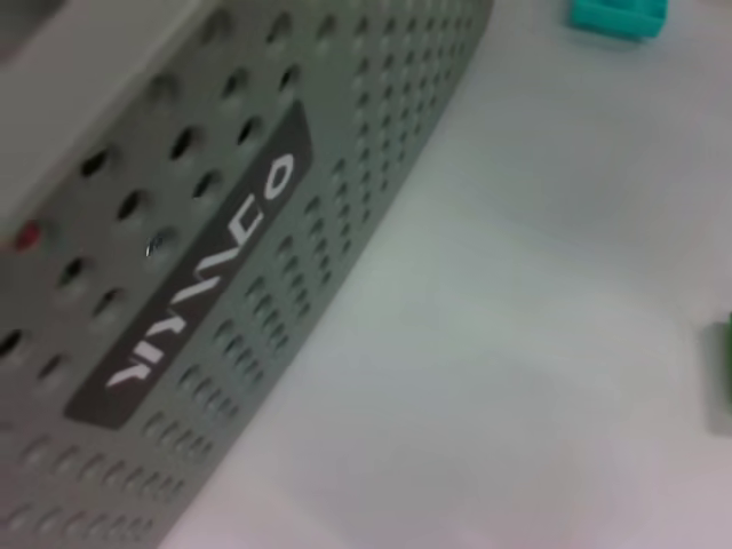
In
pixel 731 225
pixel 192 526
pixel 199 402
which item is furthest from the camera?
pixel 731 225

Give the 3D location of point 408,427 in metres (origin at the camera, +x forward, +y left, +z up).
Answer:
(0.203, -0.015, -0.043)

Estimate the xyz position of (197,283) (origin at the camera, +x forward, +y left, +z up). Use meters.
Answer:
(0.109, 0.025, -0.001)

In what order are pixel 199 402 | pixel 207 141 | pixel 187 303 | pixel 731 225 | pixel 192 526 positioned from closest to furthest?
pixel 207 141 < pixel 187 303 < pixel 199 402 < pixel 192 526 < pixel 731 225

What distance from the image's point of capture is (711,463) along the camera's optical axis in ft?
0.653

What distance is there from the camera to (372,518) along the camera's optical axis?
0.194 meters

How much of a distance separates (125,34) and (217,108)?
0.027m

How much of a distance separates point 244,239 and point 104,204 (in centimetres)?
4.2

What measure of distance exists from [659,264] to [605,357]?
36 mm

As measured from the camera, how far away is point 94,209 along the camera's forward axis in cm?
7.4

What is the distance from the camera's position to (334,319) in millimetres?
214

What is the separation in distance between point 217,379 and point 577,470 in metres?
0.111

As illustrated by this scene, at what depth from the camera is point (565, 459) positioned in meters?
0.200

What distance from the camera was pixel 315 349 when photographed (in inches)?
8.30

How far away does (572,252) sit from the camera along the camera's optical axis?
222mm

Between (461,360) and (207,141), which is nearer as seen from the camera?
(207,141)

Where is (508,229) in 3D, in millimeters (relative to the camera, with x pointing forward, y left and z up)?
(225, -48, 16)

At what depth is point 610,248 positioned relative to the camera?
223 mm

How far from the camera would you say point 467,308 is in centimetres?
21.6

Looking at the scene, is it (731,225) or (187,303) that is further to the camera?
(731,225)

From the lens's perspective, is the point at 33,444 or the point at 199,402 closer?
the point at 33,444

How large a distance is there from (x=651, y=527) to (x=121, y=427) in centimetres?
14.9

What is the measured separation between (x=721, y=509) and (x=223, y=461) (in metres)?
0.139
